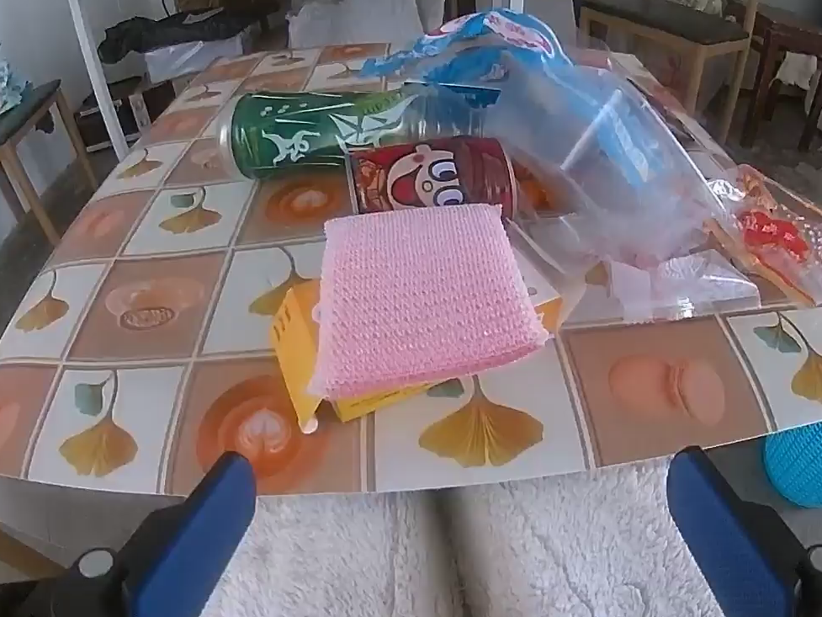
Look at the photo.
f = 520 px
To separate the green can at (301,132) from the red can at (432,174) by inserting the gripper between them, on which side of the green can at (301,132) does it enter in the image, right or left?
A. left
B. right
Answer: B
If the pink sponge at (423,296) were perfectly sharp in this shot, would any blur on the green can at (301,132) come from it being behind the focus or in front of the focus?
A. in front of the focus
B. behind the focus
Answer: B
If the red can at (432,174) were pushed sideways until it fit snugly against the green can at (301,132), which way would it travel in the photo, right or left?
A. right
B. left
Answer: B
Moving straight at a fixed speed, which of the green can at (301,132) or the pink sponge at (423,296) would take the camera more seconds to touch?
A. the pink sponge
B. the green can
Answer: B
